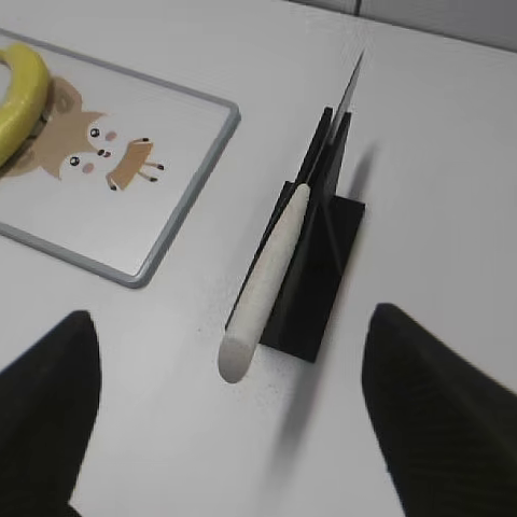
**Give the true size of the white handle near (254,306) along its longest axis.
A: 0.02 meters B: 0.13 meters C: 0.04 meters D: 0.07 meters**
B

**Determine the physical width of the white handle near (254,306). Measure in meters. A rough figure will do.**
0.02 meters

**the depth at the black stand near (299,312)?
A: 0.26 meters B: 0.44 meters C: 1.31 meters D: 0.76 meters**
B

**Of the white handle near (254,306) and the plastic banana near (5,131), which is a longer way from the camera?
A: the plastic banana B: the white handle**
A

